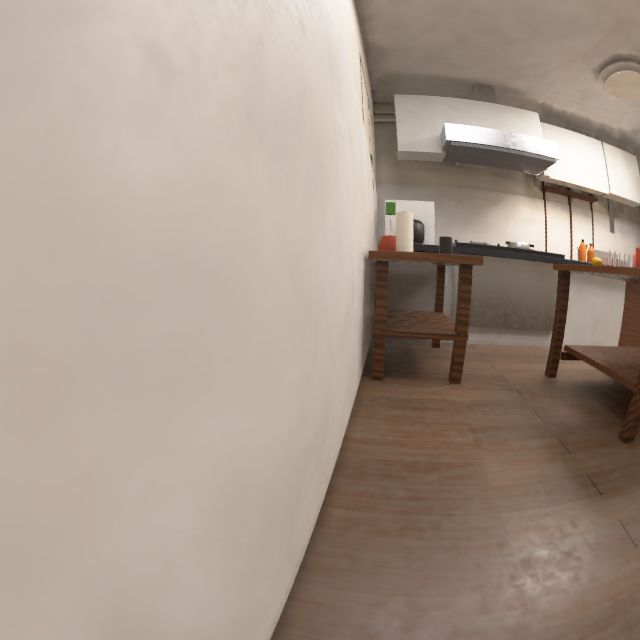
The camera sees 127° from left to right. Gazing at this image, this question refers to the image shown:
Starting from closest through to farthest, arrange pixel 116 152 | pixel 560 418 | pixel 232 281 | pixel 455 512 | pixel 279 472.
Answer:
pixel 116 152
pixel 232 281
pixel 279 472
pixel 455 512
pixel 560 418

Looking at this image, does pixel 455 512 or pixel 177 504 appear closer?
pixel 177 504

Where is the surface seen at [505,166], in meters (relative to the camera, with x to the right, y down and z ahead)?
(2.077, -1.719, 2.437)

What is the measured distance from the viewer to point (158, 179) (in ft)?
0.476

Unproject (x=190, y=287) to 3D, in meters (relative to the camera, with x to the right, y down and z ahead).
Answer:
(-0.093, -0.023, 0.192)

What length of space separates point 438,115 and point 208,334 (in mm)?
3391

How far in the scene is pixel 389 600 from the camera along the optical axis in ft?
1.343

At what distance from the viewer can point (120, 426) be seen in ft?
0.418

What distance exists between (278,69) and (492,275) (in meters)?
2.634

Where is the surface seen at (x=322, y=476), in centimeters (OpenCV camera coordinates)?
(0.7, 43.8, 72.5)

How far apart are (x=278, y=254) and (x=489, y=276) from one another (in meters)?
2.582

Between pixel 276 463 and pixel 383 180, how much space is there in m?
3.583

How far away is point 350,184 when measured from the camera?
37.88 inches

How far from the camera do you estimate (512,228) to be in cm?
295.2

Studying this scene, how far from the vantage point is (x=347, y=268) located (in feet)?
3.135

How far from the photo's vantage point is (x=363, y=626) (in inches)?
13.65

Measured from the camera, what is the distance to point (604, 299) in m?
2.040

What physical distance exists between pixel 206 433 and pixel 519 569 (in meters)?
0.821

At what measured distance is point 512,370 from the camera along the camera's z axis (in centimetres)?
178.2

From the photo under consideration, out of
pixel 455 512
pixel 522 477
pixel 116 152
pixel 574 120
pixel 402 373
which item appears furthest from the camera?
pixel 574 120

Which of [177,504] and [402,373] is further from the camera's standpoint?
[402,373]

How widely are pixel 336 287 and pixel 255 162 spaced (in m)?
0.518

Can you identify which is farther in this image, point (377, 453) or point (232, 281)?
point (377, 453)
